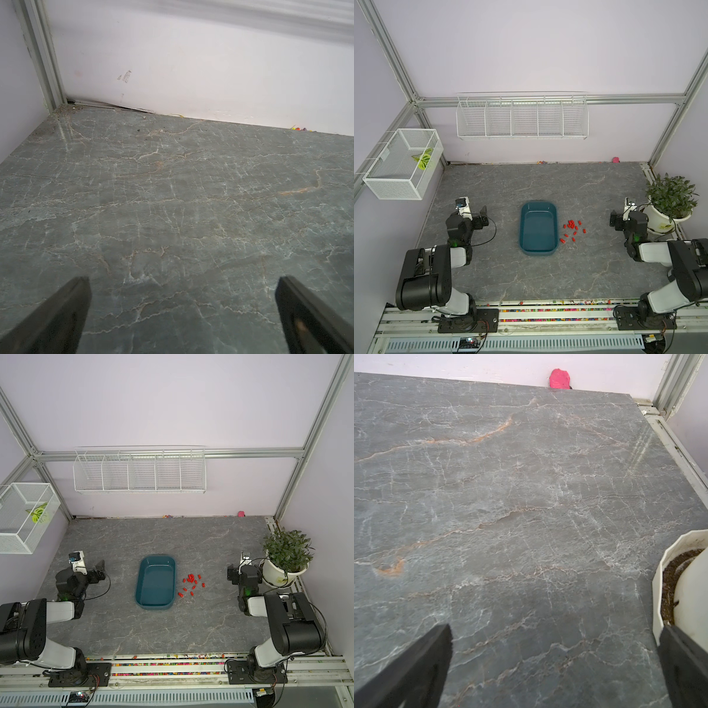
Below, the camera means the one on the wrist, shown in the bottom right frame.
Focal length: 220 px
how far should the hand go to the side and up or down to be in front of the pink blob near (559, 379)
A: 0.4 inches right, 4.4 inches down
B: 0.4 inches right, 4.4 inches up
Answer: B
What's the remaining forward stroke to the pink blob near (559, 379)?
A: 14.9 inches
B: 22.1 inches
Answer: A
